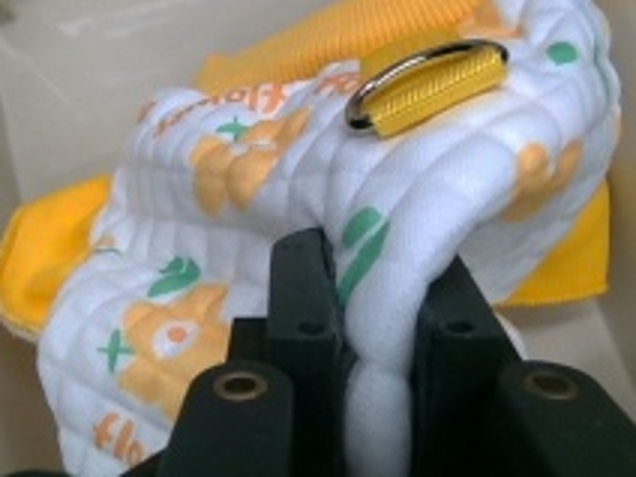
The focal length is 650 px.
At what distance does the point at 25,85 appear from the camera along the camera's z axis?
0.767 feet

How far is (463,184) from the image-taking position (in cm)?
9.0

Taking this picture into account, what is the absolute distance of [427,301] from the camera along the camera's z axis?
3.35 inches

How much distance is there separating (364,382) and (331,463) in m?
0.011

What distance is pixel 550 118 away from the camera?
0.321 ft

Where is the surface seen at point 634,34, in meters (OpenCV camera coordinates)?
(0.077, -0.050, 0.163)

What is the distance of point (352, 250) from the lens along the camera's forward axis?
0.093 m

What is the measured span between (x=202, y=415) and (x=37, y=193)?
0.182 metres

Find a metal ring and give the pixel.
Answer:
(427, 76)

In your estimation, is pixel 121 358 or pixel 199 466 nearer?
pixel 199 466

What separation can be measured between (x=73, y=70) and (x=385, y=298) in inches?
7.57

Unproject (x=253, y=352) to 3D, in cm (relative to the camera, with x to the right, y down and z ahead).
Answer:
(-0.9, 1.5, 8.5)

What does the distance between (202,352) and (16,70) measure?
0.167m

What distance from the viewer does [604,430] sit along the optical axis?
6.5cm

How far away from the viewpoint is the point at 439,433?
8.0 cm

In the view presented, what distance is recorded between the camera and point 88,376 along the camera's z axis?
5.22 inches

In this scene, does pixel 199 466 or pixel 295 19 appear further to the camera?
pixel 295 19

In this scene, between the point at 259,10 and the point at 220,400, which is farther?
the point at 259,10
